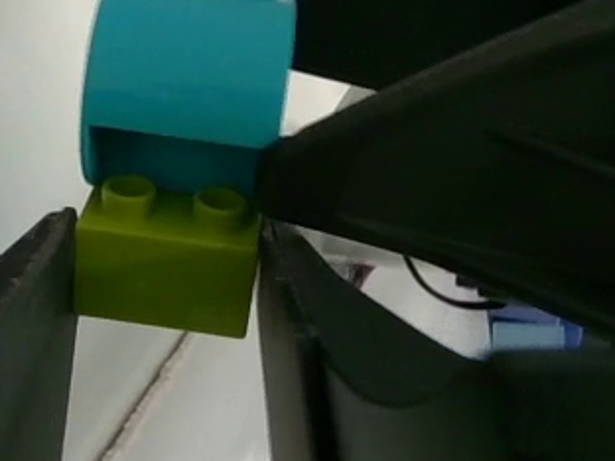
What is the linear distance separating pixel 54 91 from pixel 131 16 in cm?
17.3

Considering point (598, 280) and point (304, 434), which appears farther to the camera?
point (598, 280)

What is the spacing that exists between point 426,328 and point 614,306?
1.966 ft

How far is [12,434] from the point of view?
0.297 ft

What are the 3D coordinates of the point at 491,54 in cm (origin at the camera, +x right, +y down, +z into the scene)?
(2.7, -2.6, 11.5)

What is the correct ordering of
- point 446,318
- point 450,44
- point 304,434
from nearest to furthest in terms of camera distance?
point 304,434 → point 450,44 → point 446,318

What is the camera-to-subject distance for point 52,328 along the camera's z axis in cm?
11.4

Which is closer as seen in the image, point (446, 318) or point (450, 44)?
point (450, 44)

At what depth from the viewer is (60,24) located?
0.889ft

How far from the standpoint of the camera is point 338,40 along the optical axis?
0.583 ft

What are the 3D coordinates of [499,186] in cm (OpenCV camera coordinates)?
(2.9, -0.7, 12.4)

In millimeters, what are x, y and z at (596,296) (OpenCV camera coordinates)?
(45, 10, 132)

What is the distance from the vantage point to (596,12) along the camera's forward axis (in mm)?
113

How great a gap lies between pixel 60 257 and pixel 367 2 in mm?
93

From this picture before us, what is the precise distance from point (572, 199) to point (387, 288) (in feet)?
1.632

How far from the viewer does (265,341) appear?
12.4 cm

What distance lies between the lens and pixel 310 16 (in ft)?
0.569

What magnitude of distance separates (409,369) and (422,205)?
0.049m

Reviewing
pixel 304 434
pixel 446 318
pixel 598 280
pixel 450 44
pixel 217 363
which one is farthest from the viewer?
pixel 446 318

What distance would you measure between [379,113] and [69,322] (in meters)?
0.063

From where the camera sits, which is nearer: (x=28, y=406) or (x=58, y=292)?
(x=28, y=406)

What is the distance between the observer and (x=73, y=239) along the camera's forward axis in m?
0.130

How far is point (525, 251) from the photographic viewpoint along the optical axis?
13.1cm
